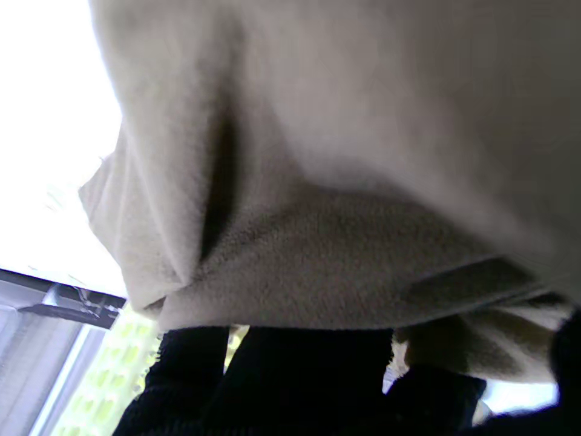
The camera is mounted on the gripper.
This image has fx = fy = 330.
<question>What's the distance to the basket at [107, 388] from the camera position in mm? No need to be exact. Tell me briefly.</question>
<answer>The basket at [107, 388] appears at a camera distance of 228 mm.</answer>
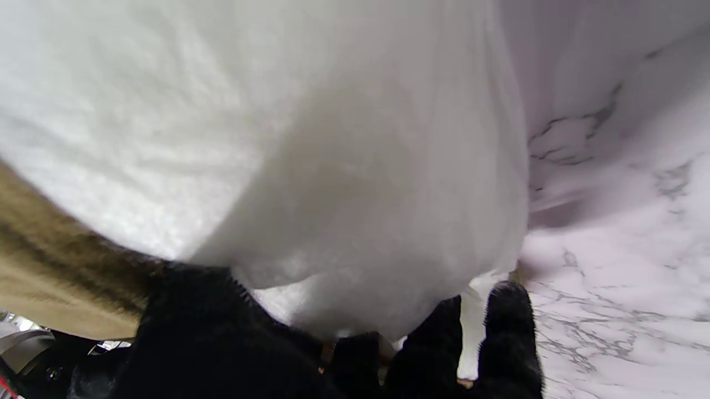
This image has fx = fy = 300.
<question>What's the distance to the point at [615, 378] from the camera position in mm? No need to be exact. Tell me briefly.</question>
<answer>The point at [615, 378] appears at a camera distance of 261 mm.</answer>
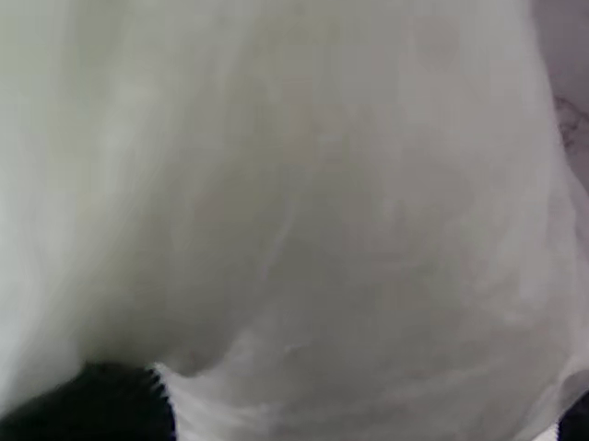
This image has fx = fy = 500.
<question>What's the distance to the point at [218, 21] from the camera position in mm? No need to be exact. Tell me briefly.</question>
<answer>The point at [218, 21] appears at a camera distance of 90 mm.</answer>
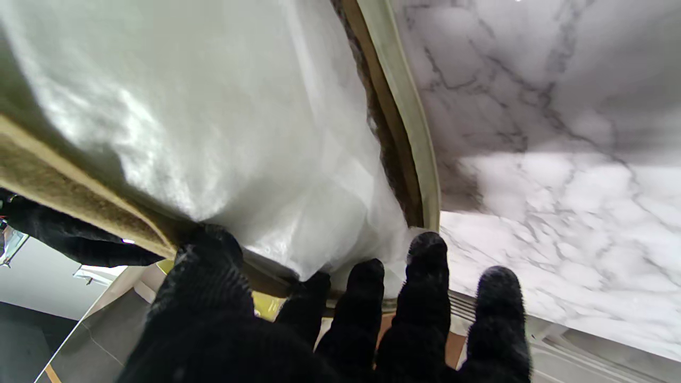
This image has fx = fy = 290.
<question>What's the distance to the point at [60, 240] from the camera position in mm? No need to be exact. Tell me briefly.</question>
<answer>The point at [60, 240] appears at a camera distance of 304 mm.</answer>
